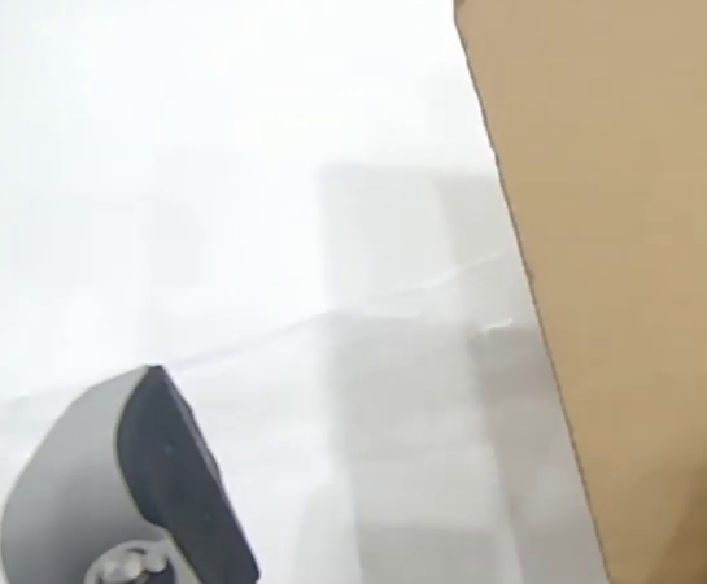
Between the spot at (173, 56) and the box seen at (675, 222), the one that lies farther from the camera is the spot at (173, 56).
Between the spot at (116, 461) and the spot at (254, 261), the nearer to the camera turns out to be the spot at (116, 461).
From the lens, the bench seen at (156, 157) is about 32 cm away.
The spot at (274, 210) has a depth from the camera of 32 cm.
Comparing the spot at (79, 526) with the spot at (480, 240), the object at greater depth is the spot at (480, 240).
